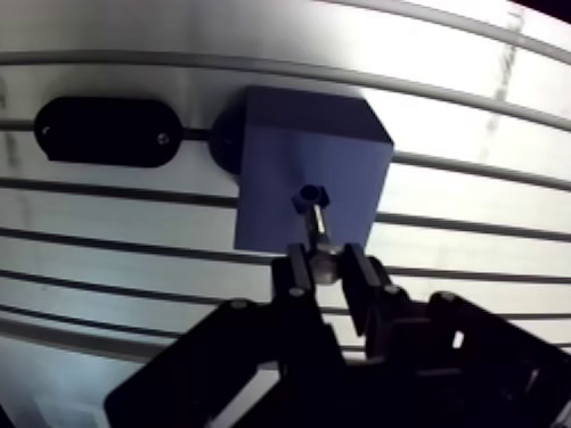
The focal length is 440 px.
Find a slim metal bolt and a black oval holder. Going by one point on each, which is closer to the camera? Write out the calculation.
Slim metal bolt: pixel (316, 224), depth ≈ 18.9 cm
Black oval holder: pixel (107, 129), depth ≈ 26.7 cm
Comparison: 18.9 < 26.7
Closer to the camera: slim metal bolt
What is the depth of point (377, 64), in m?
0.249
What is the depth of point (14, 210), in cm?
32.1
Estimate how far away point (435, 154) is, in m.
0.281
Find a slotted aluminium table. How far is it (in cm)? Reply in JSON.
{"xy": [519, 216], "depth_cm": 30.6}
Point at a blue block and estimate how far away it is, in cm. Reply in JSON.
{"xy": [308, 171], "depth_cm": 21.6}
